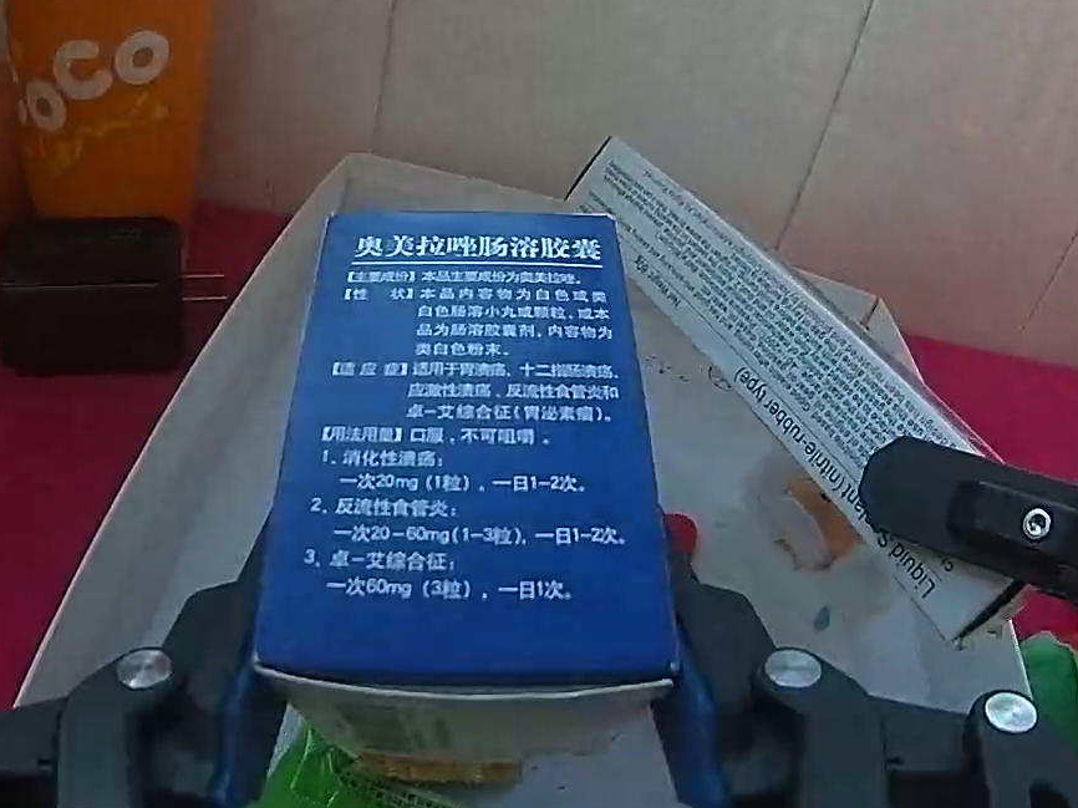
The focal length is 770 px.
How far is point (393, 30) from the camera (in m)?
0.292
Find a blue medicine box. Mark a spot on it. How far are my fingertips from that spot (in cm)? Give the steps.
Where the fingertips would meet: at (462, 519), depth ≈ 13.1 cm
Blue medicine box: at (462, 524), depth ≈ 9.1 cm
Forward = object depth - fingertip depth = 9.1 - 13.1 = -4.0 cm
Right of the fingertips ≈ 0.0 cm
Down from the fingertips ≈ -1.0 cm
Distance = √(forward² + right² + down²) = √((-4.0)² + 0.0² + (-1.0)²) = 4.1 cm
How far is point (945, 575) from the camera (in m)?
0.115
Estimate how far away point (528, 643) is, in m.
0.081
